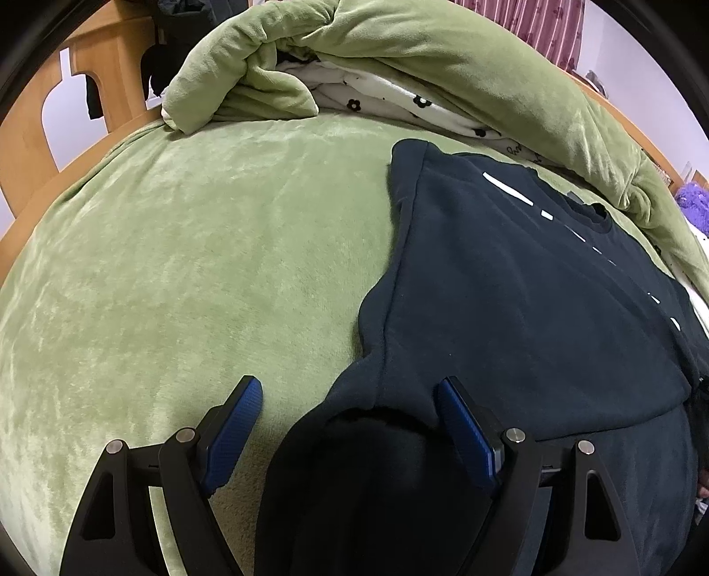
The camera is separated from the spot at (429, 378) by 11.6 cm.
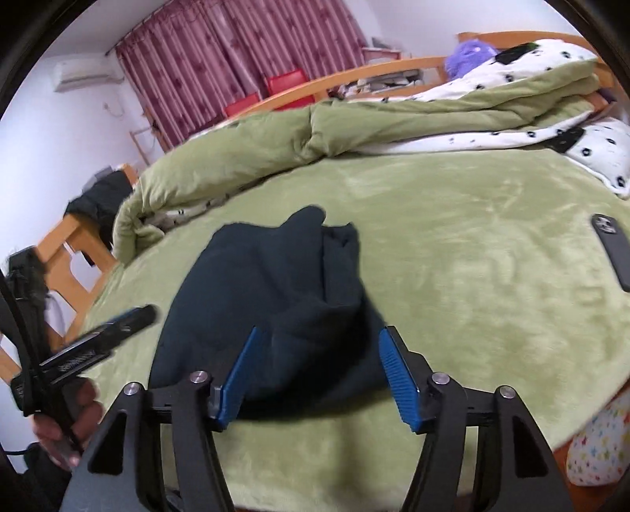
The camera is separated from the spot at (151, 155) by 196.0 cm.
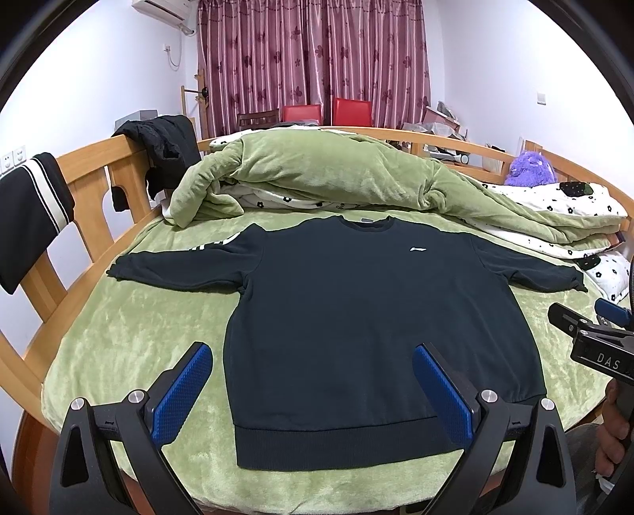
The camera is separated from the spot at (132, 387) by 27.8 cm.
